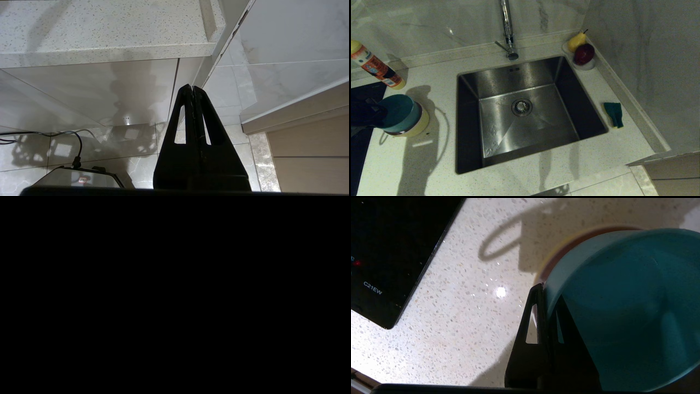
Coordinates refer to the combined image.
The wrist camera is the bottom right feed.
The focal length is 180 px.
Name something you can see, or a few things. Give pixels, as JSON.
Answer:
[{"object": "black glass cooktop", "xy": [392, 252]}]

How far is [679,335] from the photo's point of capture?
136 mm

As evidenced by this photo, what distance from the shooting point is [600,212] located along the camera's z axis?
173 mm

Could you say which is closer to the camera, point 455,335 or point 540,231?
point 540,231

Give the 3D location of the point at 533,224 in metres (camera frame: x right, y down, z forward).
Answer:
(0.008, -0.074, 0.178)

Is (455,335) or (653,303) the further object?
(455,335)

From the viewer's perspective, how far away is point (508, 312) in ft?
0.703

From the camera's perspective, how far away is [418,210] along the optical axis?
173mm

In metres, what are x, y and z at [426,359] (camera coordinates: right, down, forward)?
(-0.139, 0.085, 0.245)

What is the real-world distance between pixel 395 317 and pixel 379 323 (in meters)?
0.024

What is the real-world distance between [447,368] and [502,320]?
0.113 m

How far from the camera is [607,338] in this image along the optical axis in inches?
6.60

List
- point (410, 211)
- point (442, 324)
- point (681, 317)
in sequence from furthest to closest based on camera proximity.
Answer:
point (442, 324)
point (410, 211)
point (681, 317)

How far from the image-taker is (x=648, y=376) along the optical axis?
13.5 centimetres

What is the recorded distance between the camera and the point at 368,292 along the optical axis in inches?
8.17

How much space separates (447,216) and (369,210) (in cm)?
7.7

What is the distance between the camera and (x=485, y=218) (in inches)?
6.96

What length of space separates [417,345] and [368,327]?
0.214ft
